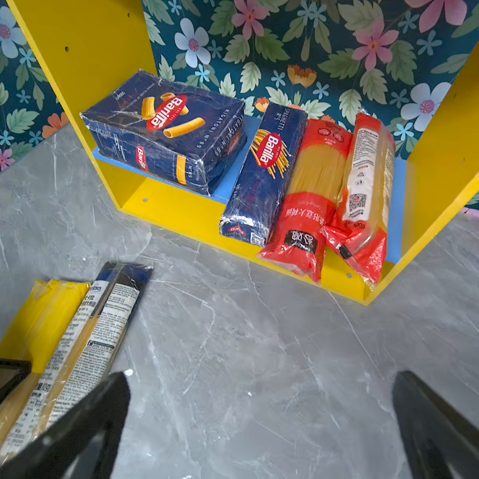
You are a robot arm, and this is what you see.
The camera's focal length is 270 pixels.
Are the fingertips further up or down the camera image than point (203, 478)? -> Up
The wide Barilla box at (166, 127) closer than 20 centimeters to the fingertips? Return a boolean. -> False
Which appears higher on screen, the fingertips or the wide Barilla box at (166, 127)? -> The wide Barilla box at (166, 127)
